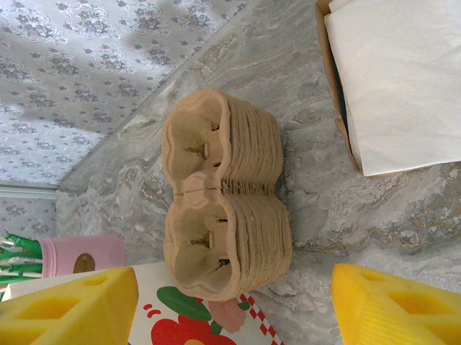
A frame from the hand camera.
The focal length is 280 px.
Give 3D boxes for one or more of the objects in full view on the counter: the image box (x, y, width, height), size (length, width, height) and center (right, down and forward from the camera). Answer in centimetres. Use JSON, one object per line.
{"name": "brown cardboard cup carrier", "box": [162, 90, 130, 211], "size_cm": [20.7, 10.6, 13.8], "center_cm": [0.8, 2.7, 34.0]}

